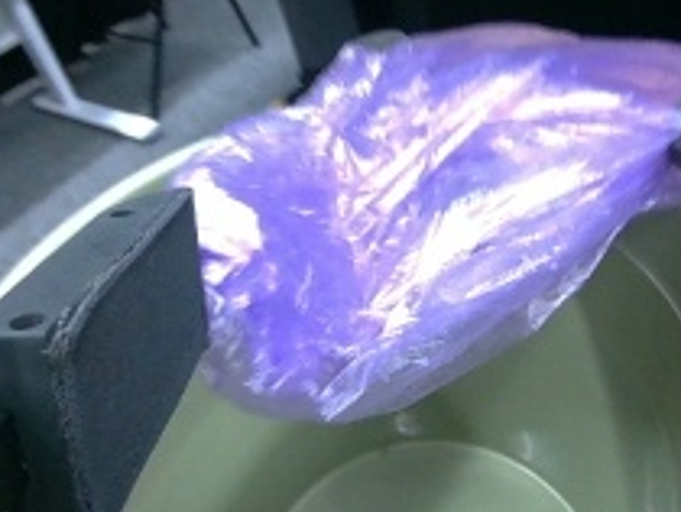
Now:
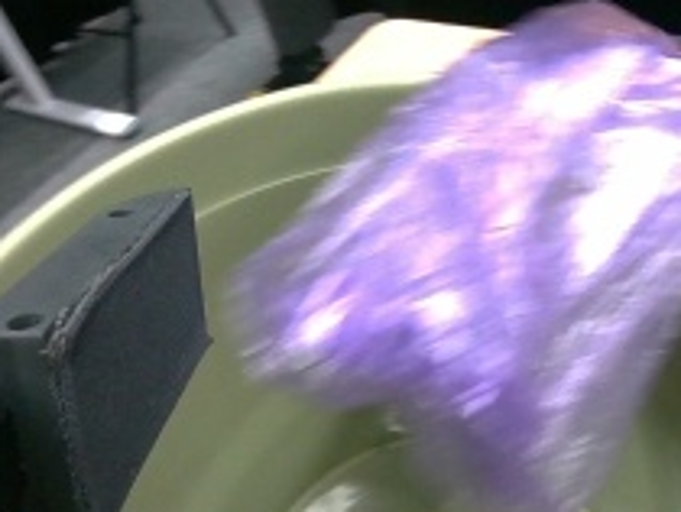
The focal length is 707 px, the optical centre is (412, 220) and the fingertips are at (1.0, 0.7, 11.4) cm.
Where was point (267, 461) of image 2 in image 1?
[274, 457]
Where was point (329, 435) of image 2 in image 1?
[330, 437]
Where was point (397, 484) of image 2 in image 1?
[396, 484]
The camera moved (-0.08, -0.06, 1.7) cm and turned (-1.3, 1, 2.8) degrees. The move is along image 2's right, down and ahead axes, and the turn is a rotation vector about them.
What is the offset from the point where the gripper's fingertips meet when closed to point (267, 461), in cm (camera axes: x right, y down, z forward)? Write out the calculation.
Match in image 1: (274, 457)
Lens distortion: small
Corrected for the turn = (274, 457) rotated by (1.3, -1, -2.8) degrees = (274, 447)
Parallax in y = 447 - 461 = -14 px
Pixels from centre = 447 - 220 = 227 px
Depth = (focal length × move down - pixels from centre × move ahead) / parallax = (707 × (-0.06) - 227 × 1.7) / (-14) = (-42.42 - 385.9) / (-14) = -428.32 / (-14) = 30.6 cm
Right of the camera = (x - centre x) × depth / focal length = (267 - 412) × 30.6 / 707 = -6.3 cm
Down from the camera = (y - centre y) × depth / focal length = (461 - 220) × 30.6 / 707 = 10.4 cm
From the fingertips = (right, down, depth) - fingertips = (-6.3, 10.4, 30.6) - (1.0, 0.7, 11.4) = (-7.3, 9.7, 19.2) cm
Between the fingers? no
